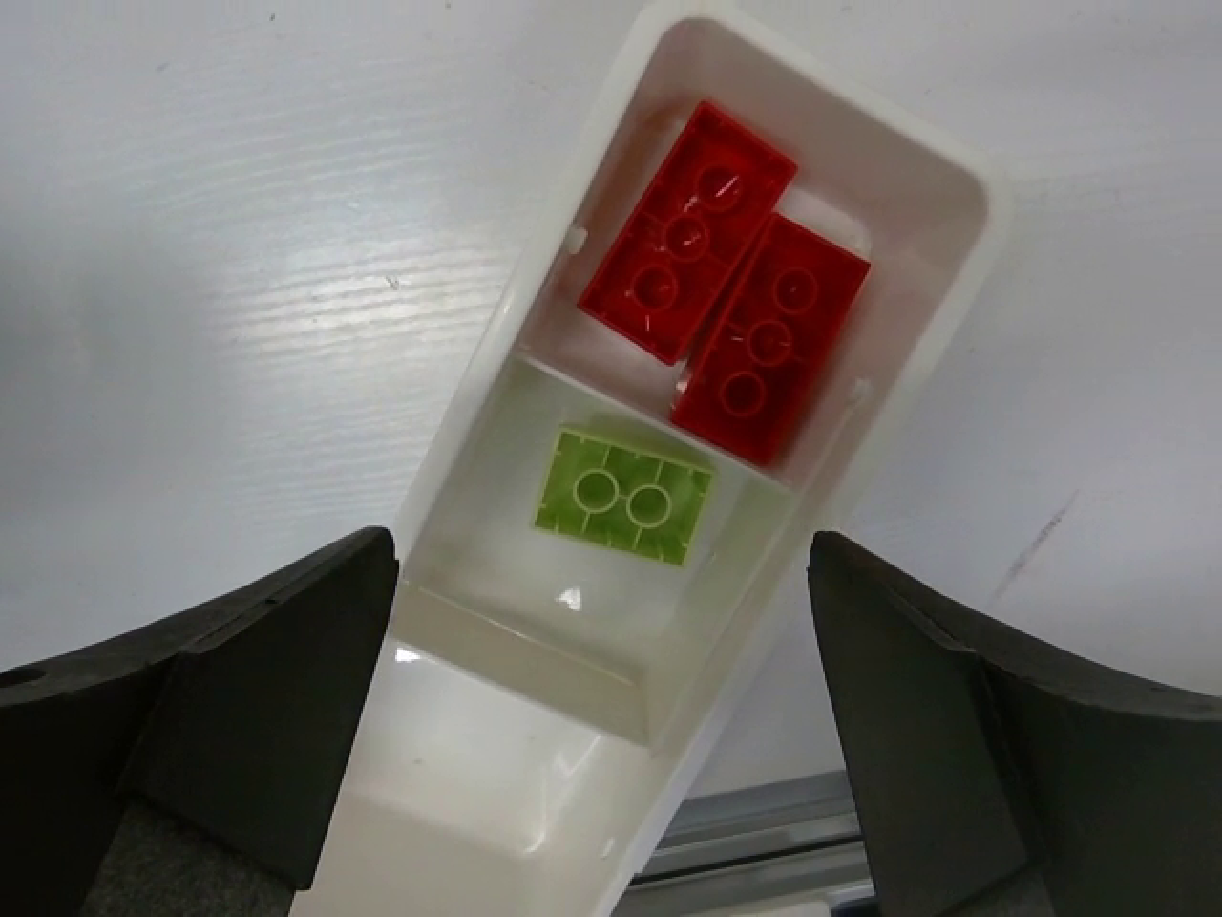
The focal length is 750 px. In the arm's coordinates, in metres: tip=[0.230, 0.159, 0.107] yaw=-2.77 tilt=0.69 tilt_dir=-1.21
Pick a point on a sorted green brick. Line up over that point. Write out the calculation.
Sorted green brick: at (613, 495)
Spot straight below the gripper: (608, 476)
Offset right in the image ≈ 0.002 m
Offset up in the image ≈ -0.006 m
Image right, in the arm's axes = (cos(yaw), sin(yaw)) = (cos(-2.77), sin(-2.77)) = (-0.932, -0.363)
Image up, in the arm's axes = (-sin(yaw), cos(yaw)) = (0.363, -0.932)
Move = offset right × image right + offset up × image up = 0.002 × (-0.932, -0.363) + (-0.006) × (0.363, -0.932) = (-0.004, 0.005) m
Goal = tip + move = (0.230, 0.159) + (-0.004, 0.005) = (0.226, 0.164) m
Length of the move = √((-0.004)² + 0.005²) = 0.006 m
Already lined up (within 0.02 m)? 0.006 < 0.02, so yes
